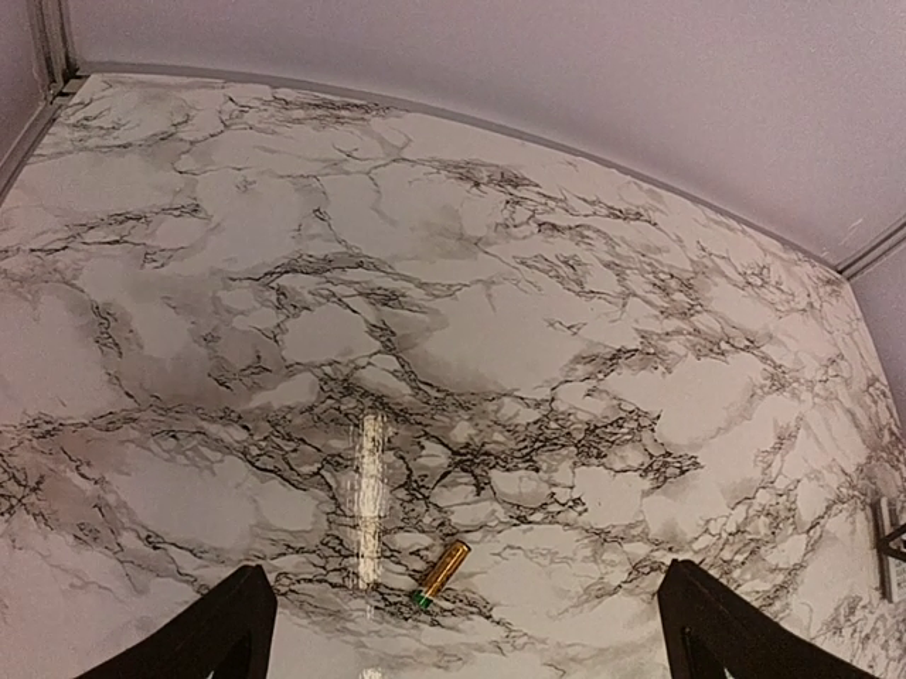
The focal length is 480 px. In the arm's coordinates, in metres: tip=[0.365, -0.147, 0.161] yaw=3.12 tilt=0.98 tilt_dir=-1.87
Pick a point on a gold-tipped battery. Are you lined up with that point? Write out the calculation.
Gold-tipped battery: pixel (455, 555)
Spot straight below the gripper: (356, 592)
Error right in the image: about 0.051 m
Error up in the image: about 0.022 m
Image right, in the arm's axes = (cos(yaw), sin(yaw)) = (cos(3.12), sin(3.12)) = (-1.000, 0.022)
Image up, in the arm's axes = (-sin(yaw), cos(yaw)) = (-0.022, -1.000)
Move = error right * image right + error up * image up = 0.051 * (-1.000, 0.022) + 0.022 * (-0.022, -1.000) = (-0.051, -0.021) m
Target = tip + move = (0.365, -0.147) + (-0.051, -0.021) = (0.314, -0.168) m
Length of the move = sqrt((-0.051)^2 + (-0.021)^2) = 0.055 m
Lined up (within 0.02 m)? 0.055 >= 0.02, so no
